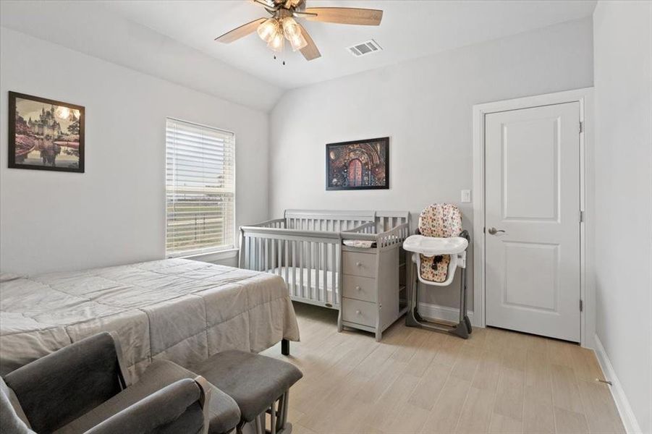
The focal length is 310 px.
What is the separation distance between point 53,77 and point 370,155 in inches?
112

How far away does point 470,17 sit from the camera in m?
2.50

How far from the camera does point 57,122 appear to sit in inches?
95.7

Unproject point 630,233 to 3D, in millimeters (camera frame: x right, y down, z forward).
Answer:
(1586, 89, 1618)

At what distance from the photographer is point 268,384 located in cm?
134

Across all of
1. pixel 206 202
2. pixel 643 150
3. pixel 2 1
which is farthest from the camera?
pixel 206 202

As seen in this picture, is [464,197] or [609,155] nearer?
[609,155]

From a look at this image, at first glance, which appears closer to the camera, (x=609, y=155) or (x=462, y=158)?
(x=609, y=155)

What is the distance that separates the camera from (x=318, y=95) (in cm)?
388

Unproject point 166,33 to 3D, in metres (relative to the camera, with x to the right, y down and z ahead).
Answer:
(-1.42, -1.63, 2.76)

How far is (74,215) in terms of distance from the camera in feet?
8.29

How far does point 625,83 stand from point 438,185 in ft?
5.10

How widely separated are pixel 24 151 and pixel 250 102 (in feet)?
7.61

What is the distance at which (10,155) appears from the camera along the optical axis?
2.21 m

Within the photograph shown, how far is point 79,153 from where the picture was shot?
255 cm

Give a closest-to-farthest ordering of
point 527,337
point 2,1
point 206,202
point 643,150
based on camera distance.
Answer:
point 643,150
point 2,1
point 527,337
point 206,202

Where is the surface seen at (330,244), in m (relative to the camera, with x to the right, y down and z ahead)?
(0.04, 0.27, 3.13)

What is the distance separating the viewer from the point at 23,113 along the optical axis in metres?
2.28

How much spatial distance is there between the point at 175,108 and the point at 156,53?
55cm

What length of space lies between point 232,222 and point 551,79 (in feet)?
11.6

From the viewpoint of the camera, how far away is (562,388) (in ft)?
6.38

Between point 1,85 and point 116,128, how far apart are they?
2.42ft

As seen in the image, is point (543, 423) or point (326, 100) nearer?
point (543, 423)
